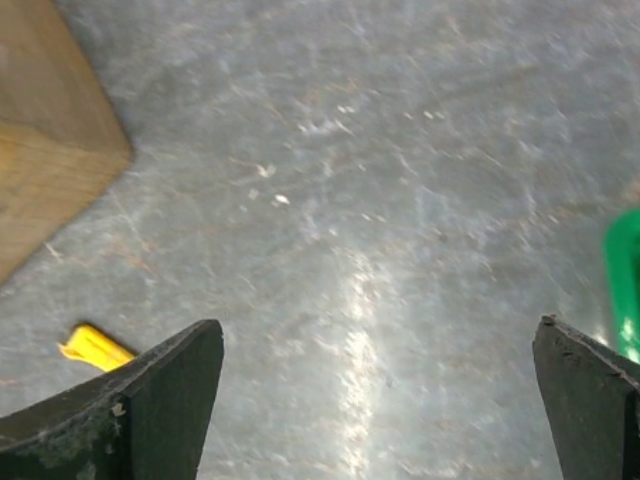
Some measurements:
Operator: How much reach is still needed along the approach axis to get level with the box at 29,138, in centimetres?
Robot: ~19.3 centimetres
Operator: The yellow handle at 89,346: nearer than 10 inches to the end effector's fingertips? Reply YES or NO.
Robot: NO
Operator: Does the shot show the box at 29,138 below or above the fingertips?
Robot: Above
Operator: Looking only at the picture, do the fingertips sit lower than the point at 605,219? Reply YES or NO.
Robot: YES
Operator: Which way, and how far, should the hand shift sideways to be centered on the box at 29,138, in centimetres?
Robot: Left: 21.1 centimetres
